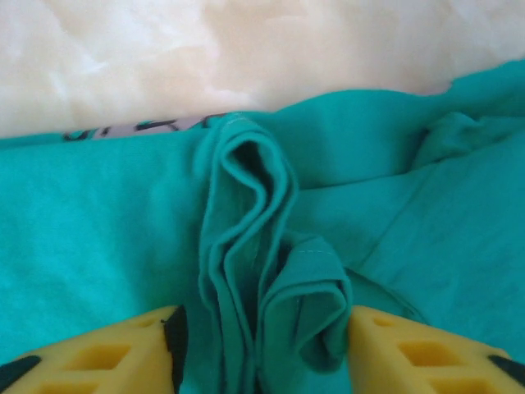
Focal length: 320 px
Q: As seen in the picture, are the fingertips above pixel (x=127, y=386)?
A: yes
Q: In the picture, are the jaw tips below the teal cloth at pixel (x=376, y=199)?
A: yes
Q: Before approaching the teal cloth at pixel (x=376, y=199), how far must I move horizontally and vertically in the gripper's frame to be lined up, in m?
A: right: 0.040, up: 0.023
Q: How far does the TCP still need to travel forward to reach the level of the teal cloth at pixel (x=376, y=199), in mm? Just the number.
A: 34
